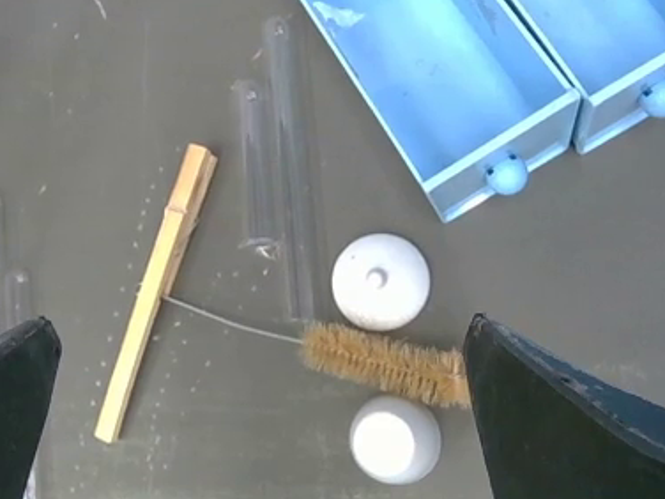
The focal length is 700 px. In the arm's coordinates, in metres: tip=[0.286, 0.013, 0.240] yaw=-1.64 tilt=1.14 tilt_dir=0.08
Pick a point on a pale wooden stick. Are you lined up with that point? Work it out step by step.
Pale wooden stick: at (181, 214)
Going straight down, the gripper lands at: (400, 378)
Error right in the picture ≈ -0.120 m
Error up in the picture ≈ 0.093 m
Picture right, in the arm's axes = (cos(yaw), sin(yaw)) = (cos(-1.64), sin(-1.64)) = (-0.069, -0.998)
Picture up, in the arm's axes = (-sin(yaw), cos(yaw)) = (0.998, -0.069)
Move = error right × picture right + error up × picture up = -0.120 × (-0.069, -0.998) + 0.093 × (0.998, -0.069) = (0.101, 0.113) m
Target = tip + move = (0.286, 0.013) + (0.101, 0.113) = (0.387, 0.126) m
Length of the move = √(0.101² + 0.113²) = 0.152 m
Lined up (within 0.02 m)? 0.152 ≥ 0.02, so no
